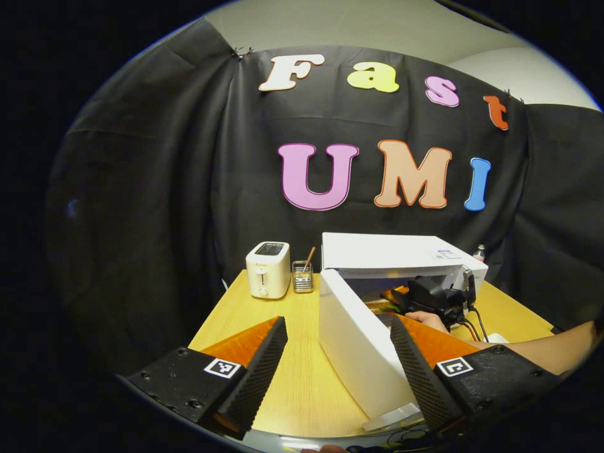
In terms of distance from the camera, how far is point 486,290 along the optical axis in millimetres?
498

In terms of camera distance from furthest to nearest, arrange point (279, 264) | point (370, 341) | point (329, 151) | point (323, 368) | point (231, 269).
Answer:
point (231, 269) → point (329, 151) → point (279, 264) → point (323, 368) → point (370, 341)

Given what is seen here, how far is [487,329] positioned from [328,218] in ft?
2.407

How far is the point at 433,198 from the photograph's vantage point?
27.74 inches

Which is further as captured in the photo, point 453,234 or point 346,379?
point 453,234

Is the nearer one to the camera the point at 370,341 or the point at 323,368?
the point at 370,341

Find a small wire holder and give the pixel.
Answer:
[302, 277]

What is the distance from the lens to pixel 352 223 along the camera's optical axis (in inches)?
30.67

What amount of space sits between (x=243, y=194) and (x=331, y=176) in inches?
14.40

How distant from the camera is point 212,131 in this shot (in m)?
0.695

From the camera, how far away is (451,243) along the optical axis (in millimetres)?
732

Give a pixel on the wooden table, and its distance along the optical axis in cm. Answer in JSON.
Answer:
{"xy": [301, 372], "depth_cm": 31.9}

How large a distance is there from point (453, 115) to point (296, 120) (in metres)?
0.719

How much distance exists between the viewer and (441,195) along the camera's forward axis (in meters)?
0.697

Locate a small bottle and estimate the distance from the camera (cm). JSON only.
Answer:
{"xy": [479, 253], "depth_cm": 58.6}

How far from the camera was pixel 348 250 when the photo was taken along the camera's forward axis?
45.1 centimetres

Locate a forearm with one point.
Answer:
(540, 350)

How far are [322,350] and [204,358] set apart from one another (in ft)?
1.360

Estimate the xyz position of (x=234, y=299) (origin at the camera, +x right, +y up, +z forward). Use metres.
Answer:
(-0.228, -0.264, 0.594)

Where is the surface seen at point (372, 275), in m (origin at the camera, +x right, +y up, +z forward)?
(0.134, -0.107, 0.359)

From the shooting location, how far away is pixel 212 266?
32.81 inches

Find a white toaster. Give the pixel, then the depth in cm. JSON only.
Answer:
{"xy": [268, 268], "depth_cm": 57.4}

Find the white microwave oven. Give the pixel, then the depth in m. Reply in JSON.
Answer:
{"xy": [396, 255], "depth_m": 0.412}
